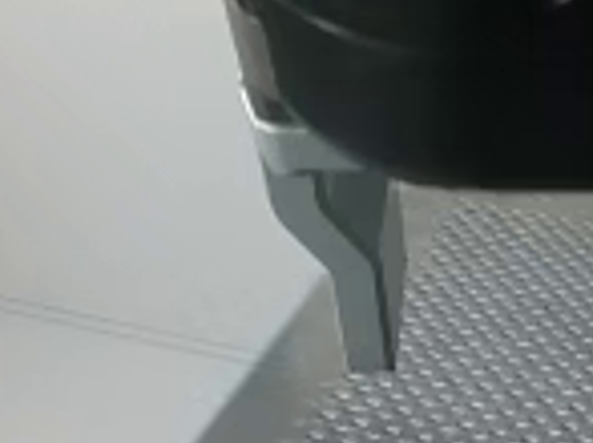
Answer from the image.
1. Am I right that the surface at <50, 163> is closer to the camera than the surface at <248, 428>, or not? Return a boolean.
false
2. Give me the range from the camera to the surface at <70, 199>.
1.90 meters
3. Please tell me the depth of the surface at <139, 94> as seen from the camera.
1.76 meters
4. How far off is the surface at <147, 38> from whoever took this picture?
1.71 meters
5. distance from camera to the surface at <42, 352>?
1.95 meters
